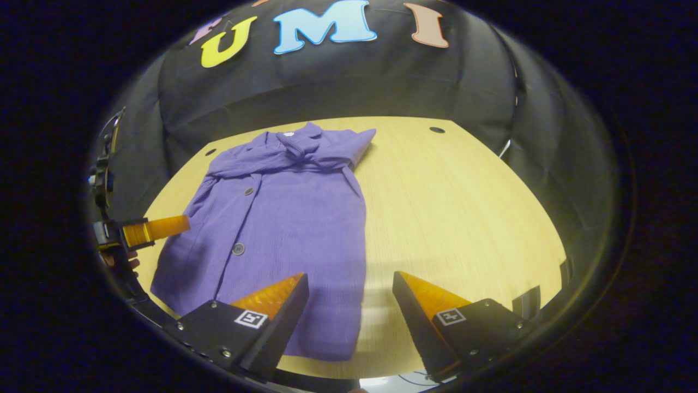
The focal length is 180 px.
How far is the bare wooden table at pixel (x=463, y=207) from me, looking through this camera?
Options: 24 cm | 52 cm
24 cm
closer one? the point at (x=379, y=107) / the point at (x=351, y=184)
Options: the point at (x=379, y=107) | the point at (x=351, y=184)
the point at (x=351, y=184)
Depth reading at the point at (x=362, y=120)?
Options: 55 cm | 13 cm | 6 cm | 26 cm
55 cm
